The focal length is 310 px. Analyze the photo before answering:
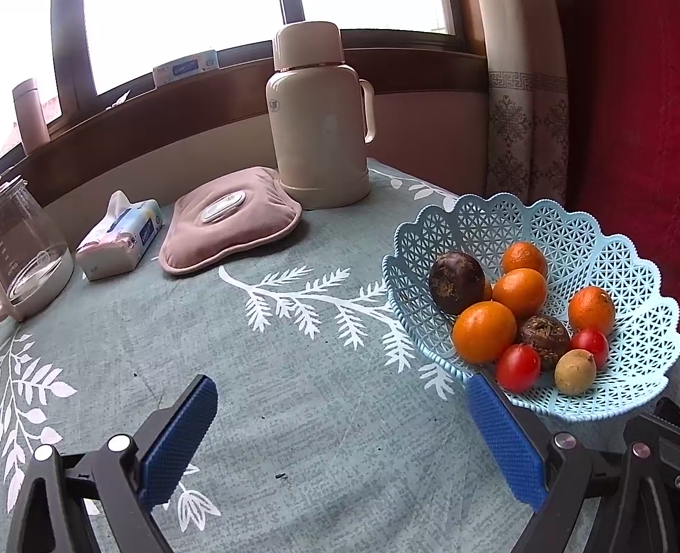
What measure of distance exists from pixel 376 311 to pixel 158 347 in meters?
0.182

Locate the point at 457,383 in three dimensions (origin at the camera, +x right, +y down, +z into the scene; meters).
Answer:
(0.072, 0.065, 0.173)

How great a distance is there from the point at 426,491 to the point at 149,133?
63.8 centimetres

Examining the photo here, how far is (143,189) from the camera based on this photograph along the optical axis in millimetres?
500

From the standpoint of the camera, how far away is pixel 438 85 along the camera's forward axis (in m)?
0.674

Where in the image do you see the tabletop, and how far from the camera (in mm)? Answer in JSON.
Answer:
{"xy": [293, 358], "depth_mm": 207}

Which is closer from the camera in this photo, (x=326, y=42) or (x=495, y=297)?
(x=495, y=297)

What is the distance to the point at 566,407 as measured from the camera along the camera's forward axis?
0.127m

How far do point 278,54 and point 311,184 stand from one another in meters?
0.177

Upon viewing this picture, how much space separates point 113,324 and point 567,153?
1079 mm

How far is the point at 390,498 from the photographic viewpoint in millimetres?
124

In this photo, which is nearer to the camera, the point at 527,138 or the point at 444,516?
the point at 444,516

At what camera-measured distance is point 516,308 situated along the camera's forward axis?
0.602 ft

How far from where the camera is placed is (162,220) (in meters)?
0.440

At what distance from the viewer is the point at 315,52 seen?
30.2 cm

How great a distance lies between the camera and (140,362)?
21.3 cm

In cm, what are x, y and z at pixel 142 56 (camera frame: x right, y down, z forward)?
(-45.0, -50.8, 47.4)

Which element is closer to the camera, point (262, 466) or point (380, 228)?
point (262, 466)
